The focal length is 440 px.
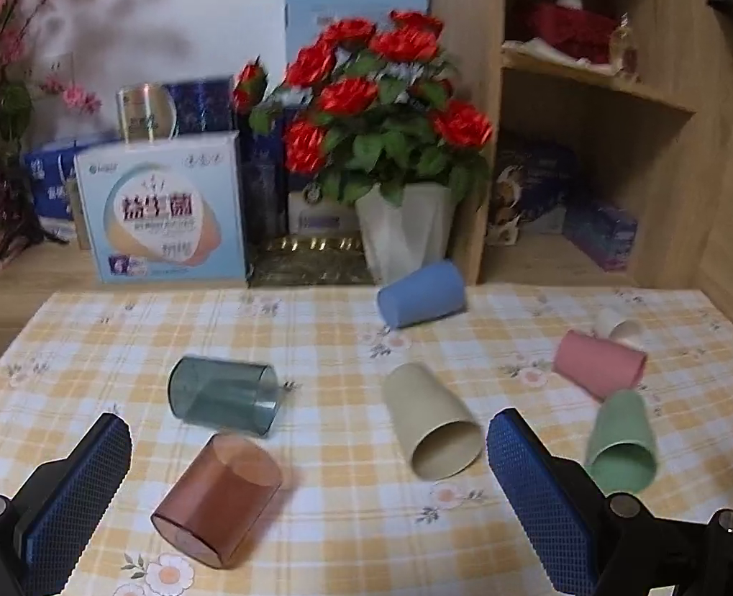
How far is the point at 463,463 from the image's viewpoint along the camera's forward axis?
0.381 metres

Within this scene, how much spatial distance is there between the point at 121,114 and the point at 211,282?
1.159 ft

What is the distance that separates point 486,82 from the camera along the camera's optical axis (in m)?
0.536

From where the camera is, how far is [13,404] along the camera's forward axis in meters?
0.385

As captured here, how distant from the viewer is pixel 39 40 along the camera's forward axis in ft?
2.215

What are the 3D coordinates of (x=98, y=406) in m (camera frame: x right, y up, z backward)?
(-0.289, -0.122, -0.412)

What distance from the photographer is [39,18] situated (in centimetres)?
64.7

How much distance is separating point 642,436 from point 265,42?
35.81 inches

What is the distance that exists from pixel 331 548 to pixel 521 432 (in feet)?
0.900

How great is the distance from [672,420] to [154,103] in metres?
0.920

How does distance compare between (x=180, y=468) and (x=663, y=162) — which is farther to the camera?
(x=663, y=162)

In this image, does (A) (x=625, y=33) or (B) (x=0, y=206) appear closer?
(A) (x=625, y=33)

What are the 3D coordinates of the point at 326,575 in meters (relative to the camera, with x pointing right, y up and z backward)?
(-0.024, -0.212, -0.290)

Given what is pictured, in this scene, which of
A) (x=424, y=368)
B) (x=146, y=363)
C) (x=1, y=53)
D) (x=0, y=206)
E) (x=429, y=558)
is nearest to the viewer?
(x=429, y=558)

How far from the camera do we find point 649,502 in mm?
342

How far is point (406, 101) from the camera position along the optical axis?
1.742 ft

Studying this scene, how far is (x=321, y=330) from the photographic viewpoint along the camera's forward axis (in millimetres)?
570
